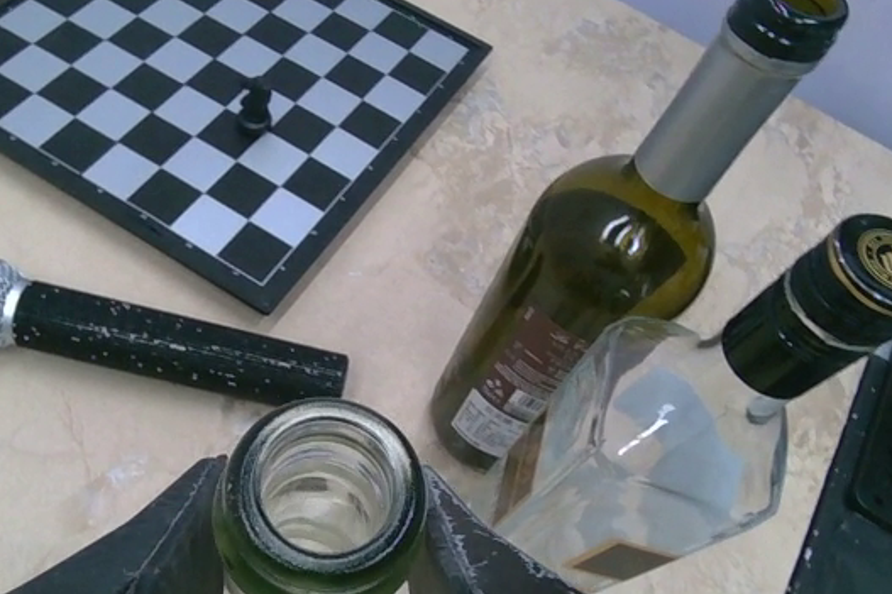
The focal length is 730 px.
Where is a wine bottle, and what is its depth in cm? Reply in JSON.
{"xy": [611, 256], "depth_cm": 26.6}
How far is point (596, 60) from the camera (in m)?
0.631
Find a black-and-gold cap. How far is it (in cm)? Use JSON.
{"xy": [860, 286], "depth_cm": 16.5}
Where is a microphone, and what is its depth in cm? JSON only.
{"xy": [4, 310], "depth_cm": 39.0}
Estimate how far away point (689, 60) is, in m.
0.653
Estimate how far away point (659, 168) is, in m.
0.242
